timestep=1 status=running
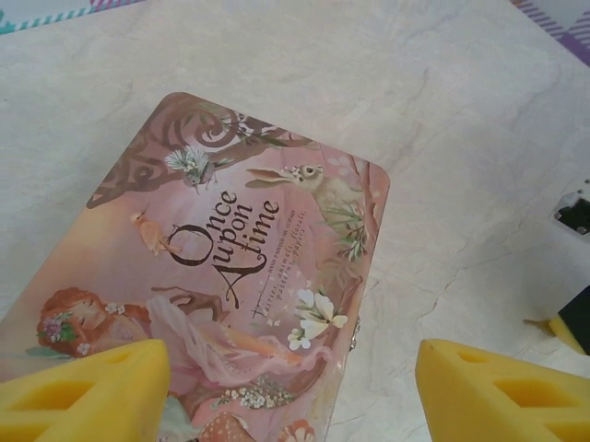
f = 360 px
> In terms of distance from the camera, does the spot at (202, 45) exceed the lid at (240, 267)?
yes
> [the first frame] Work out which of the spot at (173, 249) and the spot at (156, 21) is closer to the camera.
spot at (173, 249)
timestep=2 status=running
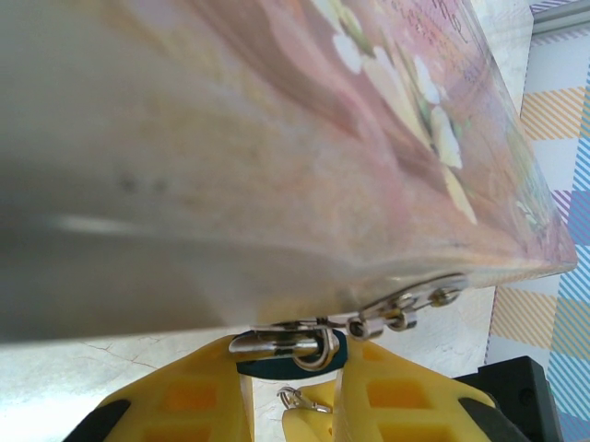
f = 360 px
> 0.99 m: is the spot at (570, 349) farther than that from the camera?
no
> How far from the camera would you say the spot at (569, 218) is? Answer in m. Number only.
0.587
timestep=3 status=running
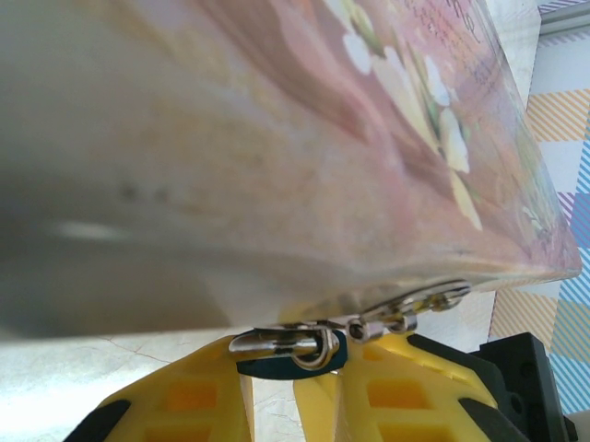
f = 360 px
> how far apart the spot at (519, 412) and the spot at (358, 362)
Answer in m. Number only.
0.098
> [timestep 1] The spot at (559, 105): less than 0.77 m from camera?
yes
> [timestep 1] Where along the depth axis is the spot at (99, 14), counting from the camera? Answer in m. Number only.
0.411
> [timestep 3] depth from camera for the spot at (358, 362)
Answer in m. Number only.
0.076
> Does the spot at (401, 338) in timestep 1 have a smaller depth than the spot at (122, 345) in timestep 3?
no
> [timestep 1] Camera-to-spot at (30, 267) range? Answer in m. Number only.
0.279
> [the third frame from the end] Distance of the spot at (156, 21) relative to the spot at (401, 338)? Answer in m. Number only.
0.433
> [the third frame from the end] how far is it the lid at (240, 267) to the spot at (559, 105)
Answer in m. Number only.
0.487
